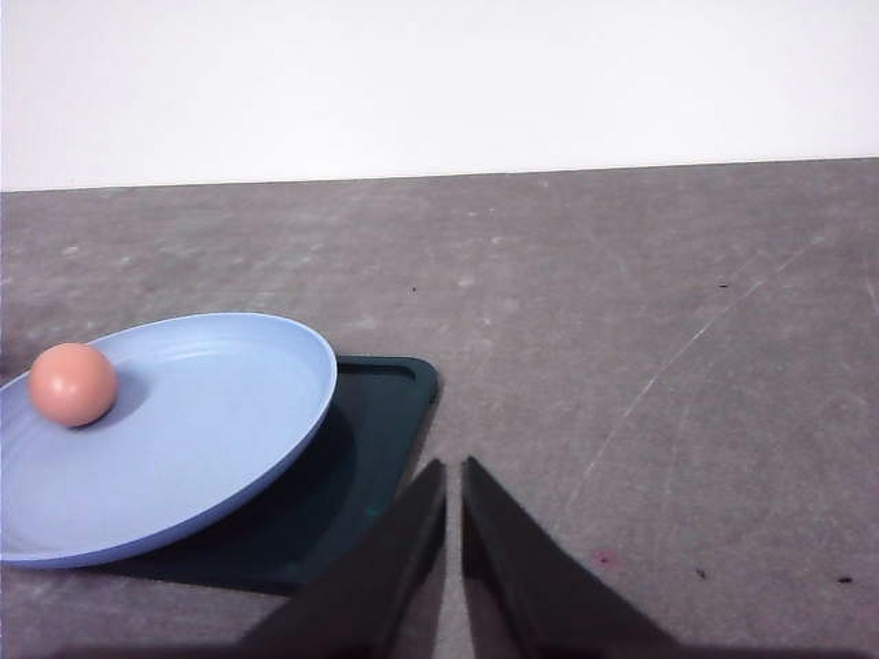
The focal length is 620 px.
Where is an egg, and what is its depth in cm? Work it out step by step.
Pixel: (73, 386)
Edges: (72, 343), (72, 427)
Size in pixels = 427 − 343 = 84 px
Actual size ≈ 4.5 cm
Depth = focal length × actual size ÷ size in pixels = 620 × 4.5 ÷ 84 = 33.2 cm
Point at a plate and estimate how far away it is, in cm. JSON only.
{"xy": [263, 413], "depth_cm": 34.3}
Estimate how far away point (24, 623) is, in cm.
25.0
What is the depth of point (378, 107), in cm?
68.5
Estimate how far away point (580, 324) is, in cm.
41.4
